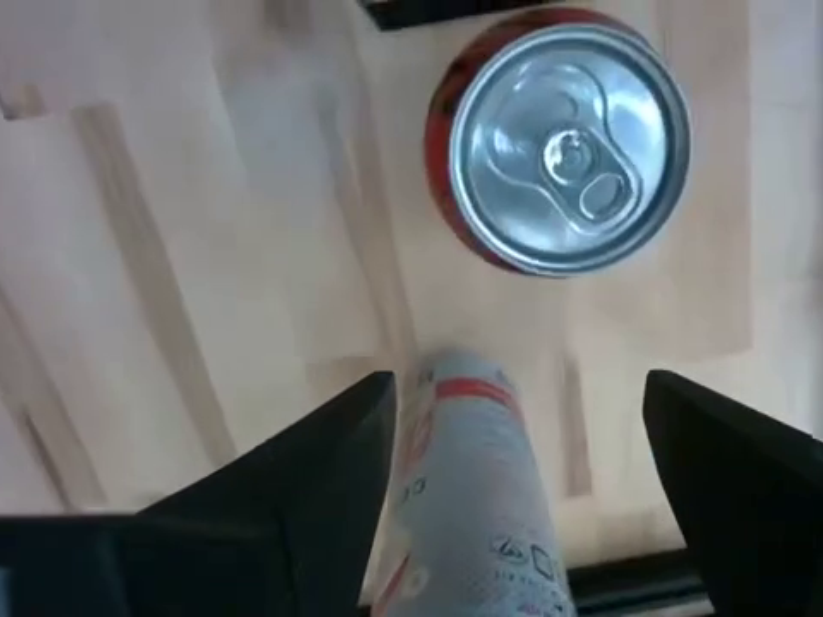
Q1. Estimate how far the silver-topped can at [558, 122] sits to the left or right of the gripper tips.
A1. Right by 0.6 cm

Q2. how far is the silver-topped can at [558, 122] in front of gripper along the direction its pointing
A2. About 3.4 cm

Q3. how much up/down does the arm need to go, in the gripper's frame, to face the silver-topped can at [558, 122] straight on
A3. Up by 5.0 cm

